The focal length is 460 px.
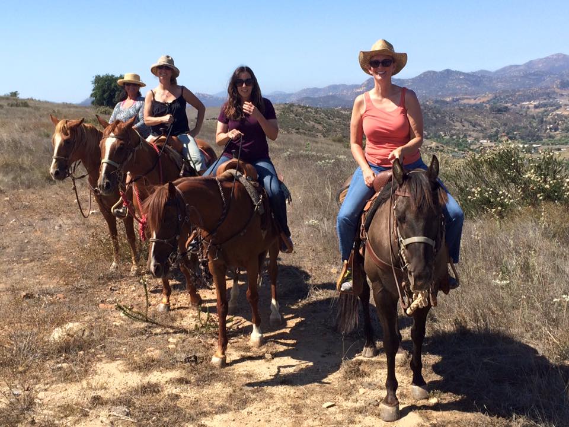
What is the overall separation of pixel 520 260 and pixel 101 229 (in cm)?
771

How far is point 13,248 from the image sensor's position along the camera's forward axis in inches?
344

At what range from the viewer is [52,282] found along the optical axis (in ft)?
23.6

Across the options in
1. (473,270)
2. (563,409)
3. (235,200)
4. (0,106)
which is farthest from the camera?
(0,106)

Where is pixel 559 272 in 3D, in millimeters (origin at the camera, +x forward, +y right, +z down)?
(5746, 3464, 742)

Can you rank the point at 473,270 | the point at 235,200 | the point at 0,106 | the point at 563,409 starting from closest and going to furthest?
the point at 563,409
the point at 235,200
the point at 473,270
the point at 0,106

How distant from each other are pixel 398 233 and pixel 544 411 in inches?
75.7

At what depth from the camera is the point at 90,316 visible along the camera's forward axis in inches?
240

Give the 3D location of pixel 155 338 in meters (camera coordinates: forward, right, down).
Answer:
(5.51, -1.56, 1.51)

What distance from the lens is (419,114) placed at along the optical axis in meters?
4.31

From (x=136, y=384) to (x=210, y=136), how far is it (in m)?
23.0

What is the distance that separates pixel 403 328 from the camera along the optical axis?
222 inches

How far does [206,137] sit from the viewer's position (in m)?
25.5

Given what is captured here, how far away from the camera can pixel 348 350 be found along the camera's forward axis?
5.16m

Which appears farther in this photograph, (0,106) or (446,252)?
(0,106)

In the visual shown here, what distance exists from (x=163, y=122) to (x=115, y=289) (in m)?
2.70

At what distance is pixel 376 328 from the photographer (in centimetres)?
561

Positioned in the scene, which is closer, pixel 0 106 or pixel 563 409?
pixel 563 409

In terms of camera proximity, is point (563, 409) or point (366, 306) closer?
point (563, 409)

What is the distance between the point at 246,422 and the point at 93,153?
4940 mm

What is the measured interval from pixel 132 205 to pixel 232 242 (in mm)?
2539

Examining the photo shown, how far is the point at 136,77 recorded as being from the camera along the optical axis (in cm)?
789

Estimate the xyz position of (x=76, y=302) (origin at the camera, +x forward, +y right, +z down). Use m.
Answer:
(6.46, -2.95, 1.25)
